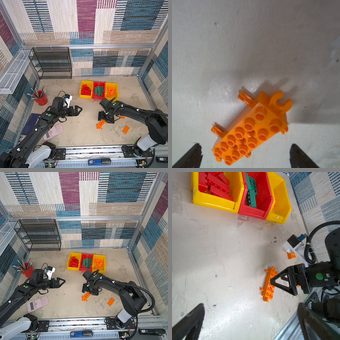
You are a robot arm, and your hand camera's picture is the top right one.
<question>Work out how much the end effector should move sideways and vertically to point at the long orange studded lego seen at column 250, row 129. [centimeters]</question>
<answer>0.5 cm right and 1.2 cm up</answer>
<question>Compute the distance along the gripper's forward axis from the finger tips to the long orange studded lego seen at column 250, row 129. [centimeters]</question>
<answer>1.1 cm</answer>
